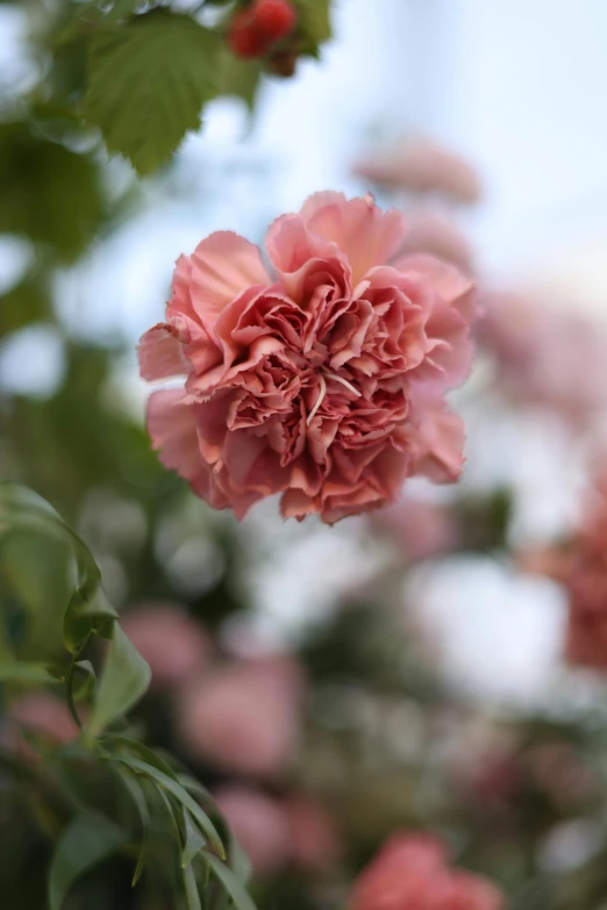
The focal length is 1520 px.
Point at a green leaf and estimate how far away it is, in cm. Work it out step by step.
Pixel: (150, 84)
Edge pixels: (122, 153), (179, 14)
Apparent size = sqrt((179 - 122)**2 + (153 - 14)**2) = 150 px
True size ~ 3.5 cm
Depth = focal length * true size / apparent size = 1520 * 3.5 / 150 = 35.5 cm
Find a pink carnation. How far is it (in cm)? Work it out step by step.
Pixel: (309, 363)
Edge pixels: (154, 444), (468, 281)
Apparent size = sqrt((468 - 154)**2 + (444 - 281)**2) = 354 px
True size ~ 7.5 cm
Depth = focal length * true size / apparent size = 1520 * 7.5 / 354 = 32.2 cm
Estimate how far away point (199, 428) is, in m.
0.321
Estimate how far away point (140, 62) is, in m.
0.353
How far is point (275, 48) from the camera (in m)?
0.372
